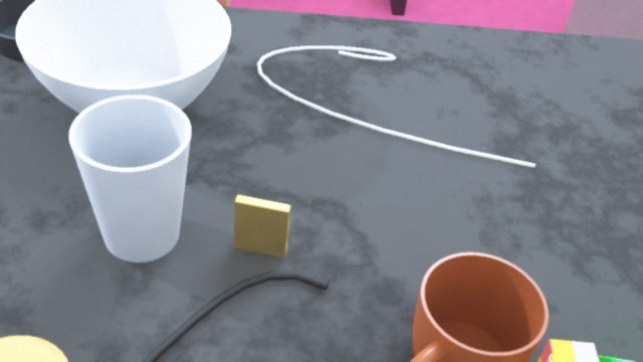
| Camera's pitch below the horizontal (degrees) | 43 |
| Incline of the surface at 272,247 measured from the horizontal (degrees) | 90 |
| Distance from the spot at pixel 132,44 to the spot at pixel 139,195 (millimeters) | 268 |
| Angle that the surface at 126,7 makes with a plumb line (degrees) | 25 |
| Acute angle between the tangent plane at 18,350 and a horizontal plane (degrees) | 0 |
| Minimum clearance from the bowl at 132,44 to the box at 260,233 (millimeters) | 113 |
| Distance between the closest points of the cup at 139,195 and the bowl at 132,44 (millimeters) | 45 |
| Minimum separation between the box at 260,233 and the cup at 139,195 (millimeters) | 37 |
